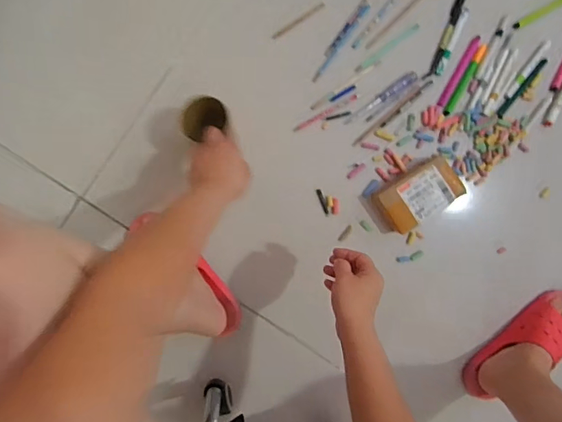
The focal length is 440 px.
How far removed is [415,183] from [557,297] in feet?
1.21

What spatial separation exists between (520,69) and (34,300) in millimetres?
862

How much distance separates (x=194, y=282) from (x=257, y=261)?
0.459ft

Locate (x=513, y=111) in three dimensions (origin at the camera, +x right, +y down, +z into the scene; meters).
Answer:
(0.434, -0.185, 0.823)

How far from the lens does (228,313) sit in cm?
72.3

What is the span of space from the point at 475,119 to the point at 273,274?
46.2 cm

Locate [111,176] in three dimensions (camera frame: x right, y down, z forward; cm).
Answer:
(-29.8, -6.1, 77.7)

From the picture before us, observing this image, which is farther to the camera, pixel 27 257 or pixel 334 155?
pixel 334 155

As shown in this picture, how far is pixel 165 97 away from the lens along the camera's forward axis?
2.551 feet

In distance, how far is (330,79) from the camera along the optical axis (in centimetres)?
78.8

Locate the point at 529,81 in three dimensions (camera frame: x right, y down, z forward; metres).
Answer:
(0.462, -0.241, 0.821)

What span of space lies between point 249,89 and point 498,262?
58.3 centimetres

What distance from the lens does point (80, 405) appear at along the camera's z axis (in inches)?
9.98

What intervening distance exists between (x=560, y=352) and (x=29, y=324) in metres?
0.82

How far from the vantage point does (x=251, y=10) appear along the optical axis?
0.78m

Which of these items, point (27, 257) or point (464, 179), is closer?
point (27, 257)

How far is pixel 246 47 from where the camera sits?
78.9 cm

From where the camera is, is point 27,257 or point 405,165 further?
point 405,165

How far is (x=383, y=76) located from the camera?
0.79 meters

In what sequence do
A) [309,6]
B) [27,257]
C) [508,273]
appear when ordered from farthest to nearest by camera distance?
[508,273]
[309,6]
[27,257]

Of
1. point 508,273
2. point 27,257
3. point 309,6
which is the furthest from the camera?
point 508,273

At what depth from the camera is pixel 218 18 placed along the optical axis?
78.7 cm

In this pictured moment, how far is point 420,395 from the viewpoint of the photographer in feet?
2.72
